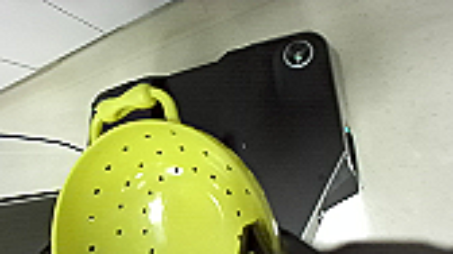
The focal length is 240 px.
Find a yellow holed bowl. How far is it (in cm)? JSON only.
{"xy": [163, 193], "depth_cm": 15.8}
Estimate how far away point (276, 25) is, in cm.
77.3
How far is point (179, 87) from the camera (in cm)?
60.9
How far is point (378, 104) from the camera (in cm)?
63.8
